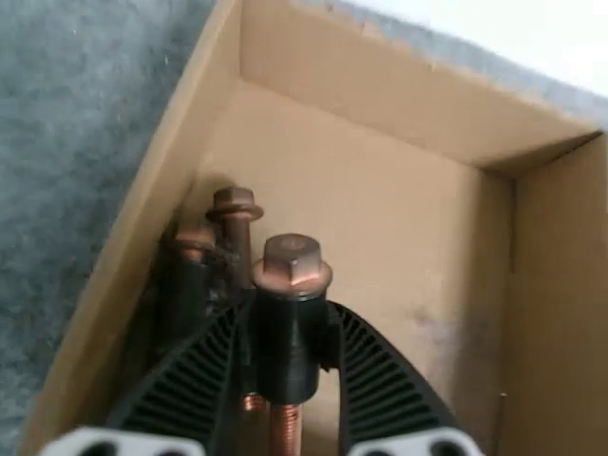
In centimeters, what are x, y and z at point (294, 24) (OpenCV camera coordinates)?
(-0.7, -7.3, 15.3)

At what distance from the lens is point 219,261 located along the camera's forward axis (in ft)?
0.484

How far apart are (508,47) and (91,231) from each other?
217 mm

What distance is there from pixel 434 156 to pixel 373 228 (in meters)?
0.050

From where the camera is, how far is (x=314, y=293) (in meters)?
0.099

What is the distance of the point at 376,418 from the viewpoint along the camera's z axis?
83mm

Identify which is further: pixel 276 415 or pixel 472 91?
pixel 472 91

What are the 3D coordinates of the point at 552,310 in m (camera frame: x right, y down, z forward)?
(0.088, 0.030, 0.160)

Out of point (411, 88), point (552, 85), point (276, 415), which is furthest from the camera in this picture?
point (552, 85)

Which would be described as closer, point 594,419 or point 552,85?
point 594,419

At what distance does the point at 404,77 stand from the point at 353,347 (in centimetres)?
10.7

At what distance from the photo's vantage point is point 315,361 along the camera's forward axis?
11.0 cm

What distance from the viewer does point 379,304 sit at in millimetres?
171

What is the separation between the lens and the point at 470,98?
0.164 metres

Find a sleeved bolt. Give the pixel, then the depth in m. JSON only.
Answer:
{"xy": [285, 359], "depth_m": 0.105}

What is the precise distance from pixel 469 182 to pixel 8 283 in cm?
18.8

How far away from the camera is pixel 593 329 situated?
140mm

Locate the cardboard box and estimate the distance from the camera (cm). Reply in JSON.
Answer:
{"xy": [380, 95], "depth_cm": 17.4}

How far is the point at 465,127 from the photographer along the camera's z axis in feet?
0.587
